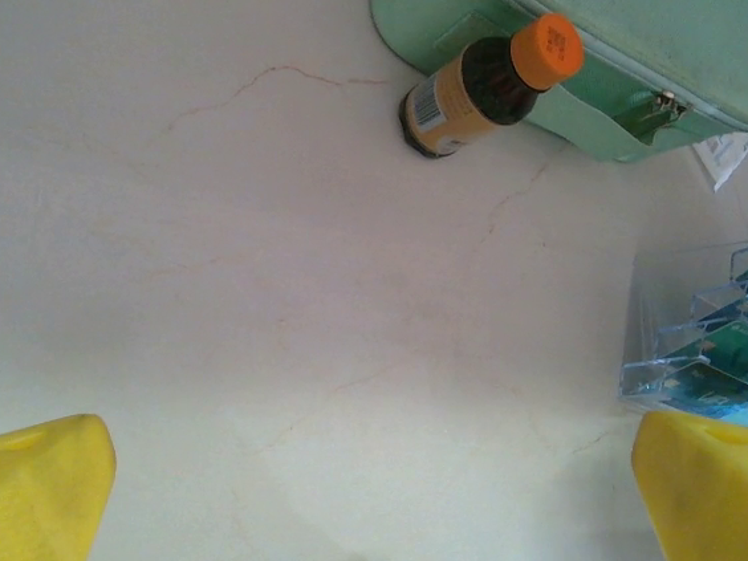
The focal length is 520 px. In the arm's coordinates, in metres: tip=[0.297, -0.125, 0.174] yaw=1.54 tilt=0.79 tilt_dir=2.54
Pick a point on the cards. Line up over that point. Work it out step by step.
Cards: at (720, 353)
Spot straight below the gripper: (200, 386)
Error right in the image ~ 0.301 m
Error up in the image ~ 0.010 m
Image right, in the arm's axes = (cos(yaw), sin(yaw)) = (cos(1.54), sin(1.54)) = (0.031, 1.000)
Image up, in the arm's axes = (-sin(yaw), cos(yaw)) = (-1.000, 0.031)
Move = error right * image right + error up * image up = 0.301 * (0.031, 1.000) + 0.010 * (-1.000, 0.031) = (-0.001, 0.301) m
Target = tip + move = (0.297, -0.125) + (-0.001, 0.301) = (0.296, 0.176) m
Distance to move = sqrt((-0.001)**2 + 0.301**2) = 0.301 m
Lined up to begin with (within 0.02 m)? 0.301 >= 0.02, so no
